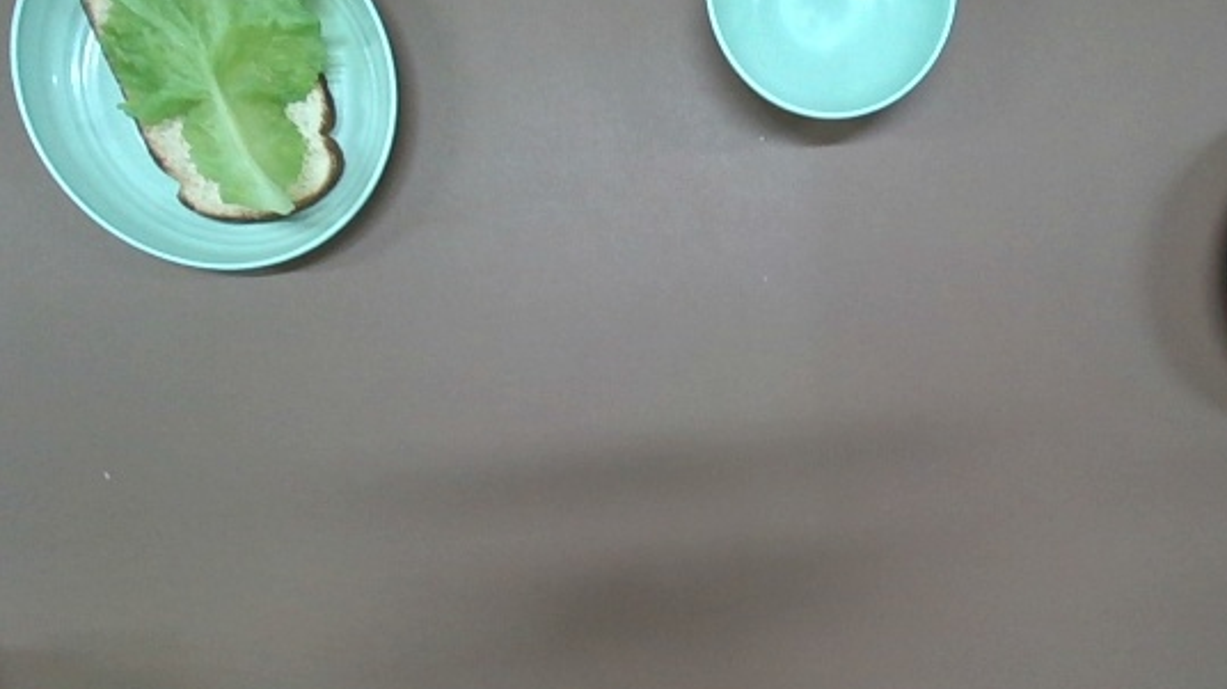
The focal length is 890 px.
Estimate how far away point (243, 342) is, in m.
0.529
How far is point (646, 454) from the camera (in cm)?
55.8
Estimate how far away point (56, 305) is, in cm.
51.7
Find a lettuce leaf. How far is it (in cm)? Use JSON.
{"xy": [214, 40], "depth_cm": 46.4}
